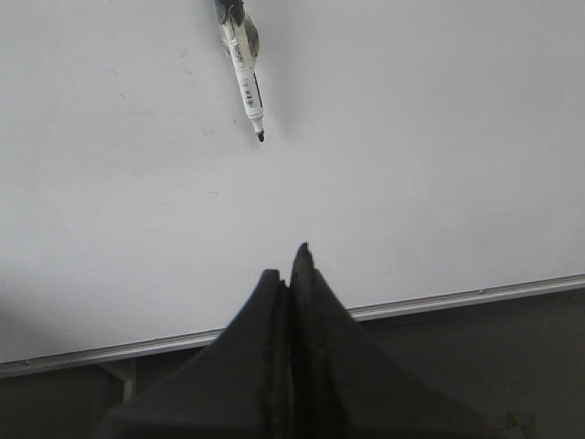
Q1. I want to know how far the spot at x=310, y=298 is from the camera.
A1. 10.1cm

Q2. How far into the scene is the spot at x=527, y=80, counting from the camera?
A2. 39.7cm

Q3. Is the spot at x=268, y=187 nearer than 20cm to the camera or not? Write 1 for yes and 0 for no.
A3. 0

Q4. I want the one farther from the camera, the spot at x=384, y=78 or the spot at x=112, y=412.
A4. The spot at x=384, y=78

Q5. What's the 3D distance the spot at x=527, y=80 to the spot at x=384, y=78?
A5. 12.8cm

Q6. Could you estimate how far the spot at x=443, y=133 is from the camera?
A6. 41.0cm

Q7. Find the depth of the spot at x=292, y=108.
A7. 38.7cm

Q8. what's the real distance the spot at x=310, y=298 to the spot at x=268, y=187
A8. 31.8cm

